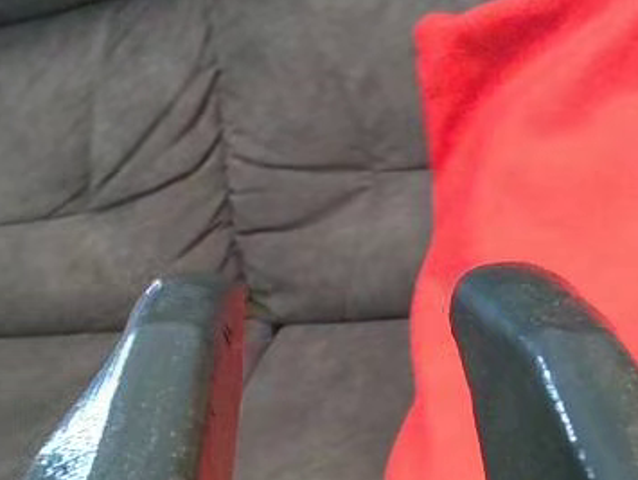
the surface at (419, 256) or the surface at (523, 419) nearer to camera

the surface at (523, 419)

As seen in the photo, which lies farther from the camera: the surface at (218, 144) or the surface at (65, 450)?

the surface at (218, 144)

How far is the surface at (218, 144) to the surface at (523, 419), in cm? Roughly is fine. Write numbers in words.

sixty centimetres

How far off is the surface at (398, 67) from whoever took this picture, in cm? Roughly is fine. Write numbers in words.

fifty-seven centimetres

